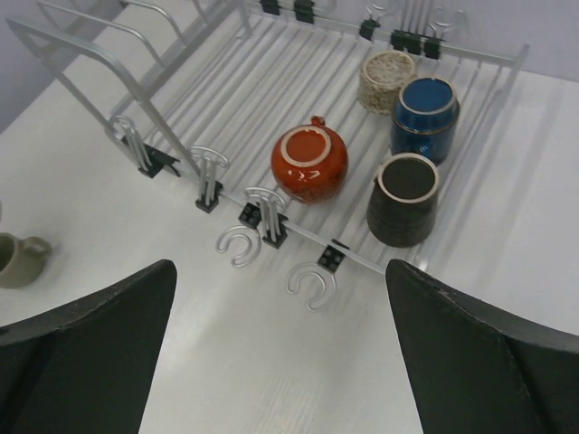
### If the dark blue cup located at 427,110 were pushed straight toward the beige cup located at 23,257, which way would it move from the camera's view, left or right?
left

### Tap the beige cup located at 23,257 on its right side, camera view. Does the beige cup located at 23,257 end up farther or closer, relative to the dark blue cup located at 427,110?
farther

